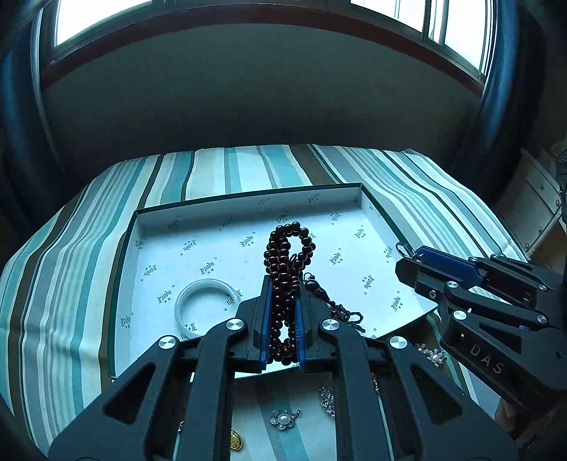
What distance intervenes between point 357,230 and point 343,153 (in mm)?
282

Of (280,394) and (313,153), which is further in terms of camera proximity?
(313,153)

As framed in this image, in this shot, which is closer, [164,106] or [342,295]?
[342,295]

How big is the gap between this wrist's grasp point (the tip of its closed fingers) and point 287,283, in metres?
0.021

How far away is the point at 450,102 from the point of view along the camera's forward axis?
0.687 metres

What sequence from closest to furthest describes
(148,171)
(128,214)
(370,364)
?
(370,364) < (128,214) < (148,171)

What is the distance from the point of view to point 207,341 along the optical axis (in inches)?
2.63

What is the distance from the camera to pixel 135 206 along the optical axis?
31.9 cm

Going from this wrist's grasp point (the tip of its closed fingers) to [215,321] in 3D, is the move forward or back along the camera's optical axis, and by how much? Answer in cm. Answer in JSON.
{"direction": "forward", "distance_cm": 6.1}

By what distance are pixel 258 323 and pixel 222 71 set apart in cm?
68.0

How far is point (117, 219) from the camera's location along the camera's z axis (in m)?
0.297

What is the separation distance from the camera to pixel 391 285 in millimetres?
231

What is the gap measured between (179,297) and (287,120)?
659mm

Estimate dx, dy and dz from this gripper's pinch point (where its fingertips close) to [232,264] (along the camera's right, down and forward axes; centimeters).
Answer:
(-5.8, 0.5, 10.9)

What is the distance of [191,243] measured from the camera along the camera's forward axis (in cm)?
25.5

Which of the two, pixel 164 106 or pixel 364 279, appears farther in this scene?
pixel 164 106

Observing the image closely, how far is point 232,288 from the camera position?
20.9 centimetres

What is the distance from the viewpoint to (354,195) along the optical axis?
319 mm

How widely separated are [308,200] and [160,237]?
211 millimetres

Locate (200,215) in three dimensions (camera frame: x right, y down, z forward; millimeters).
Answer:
(-110, -19, 272)

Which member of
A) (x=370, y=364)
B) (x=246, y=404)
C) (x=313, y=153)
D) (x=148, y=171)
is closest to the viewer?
(x=370, y=364)

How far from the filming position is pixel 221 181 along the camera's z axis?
0.352 m

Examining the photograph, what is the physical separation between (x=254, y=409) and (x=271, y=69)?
0.753 m

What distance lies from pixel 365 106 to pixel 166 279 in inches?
32.16

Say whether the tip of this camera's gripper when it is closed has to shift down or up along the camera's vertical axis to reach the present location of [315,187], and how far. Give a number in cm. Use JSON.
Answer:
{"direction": "up", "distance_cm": 9.4}

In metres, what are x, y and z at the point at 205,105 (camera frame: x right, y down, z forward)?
(-0.241, -0.385, 0.566)

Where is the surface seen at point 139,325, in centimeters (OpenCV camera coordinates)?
(-14.9, 9.9, 17.4)
